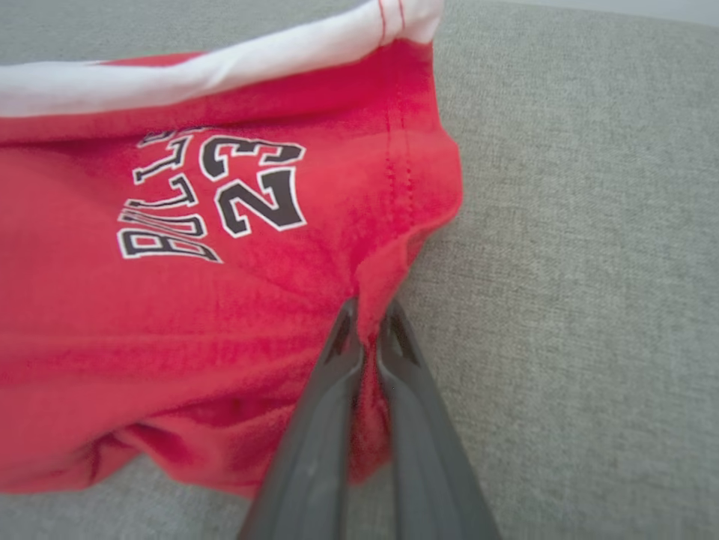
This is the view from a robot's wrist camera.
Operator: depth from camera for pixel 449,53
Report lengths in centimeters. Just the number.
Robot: 14.1
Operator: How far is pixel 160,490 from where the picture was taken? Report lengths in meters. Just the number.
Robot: 0.088
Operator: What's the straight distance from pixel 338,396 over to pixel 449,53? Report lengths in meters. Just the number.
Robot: 0.137
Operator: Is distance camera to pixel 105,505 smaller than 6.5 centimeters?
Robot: no
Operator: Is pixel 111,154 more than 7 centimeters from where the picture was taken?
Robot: yes
